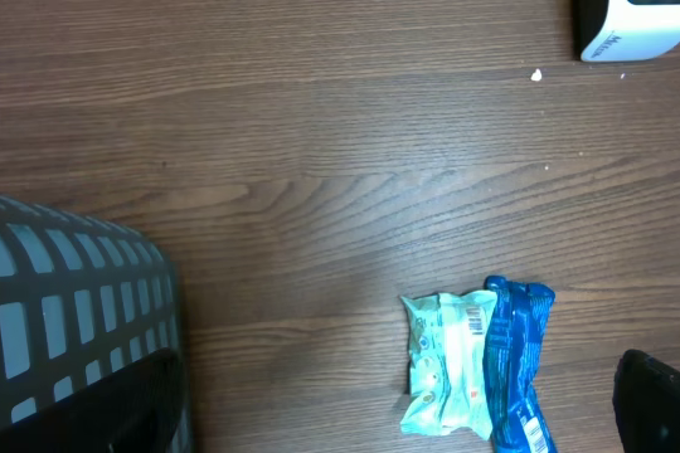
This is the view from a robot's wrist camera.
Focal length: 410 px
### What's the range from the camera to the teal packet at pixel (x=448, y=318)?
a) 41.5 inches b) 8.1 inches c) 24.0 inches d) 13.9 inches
d)

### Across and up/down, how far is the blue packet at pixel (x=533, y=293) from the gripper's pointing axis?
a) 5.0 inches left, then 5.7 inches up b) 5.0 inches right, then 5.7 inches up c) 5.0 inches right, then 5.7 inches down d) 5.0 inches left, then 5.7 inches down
c)

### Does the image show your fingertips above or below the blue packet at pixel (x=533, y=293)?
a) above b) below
b)

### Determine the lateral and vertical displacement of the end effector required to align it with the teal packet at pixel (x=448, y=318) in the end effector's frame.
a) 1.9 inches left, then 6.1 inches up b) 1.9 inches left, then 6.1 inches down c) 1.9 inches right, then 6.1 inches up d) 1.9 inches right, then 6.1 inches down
d)

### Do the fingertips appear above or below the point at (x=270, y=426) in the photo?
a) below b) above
b)

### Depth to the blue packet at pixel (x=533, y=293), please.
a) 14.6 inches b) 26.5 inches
a)

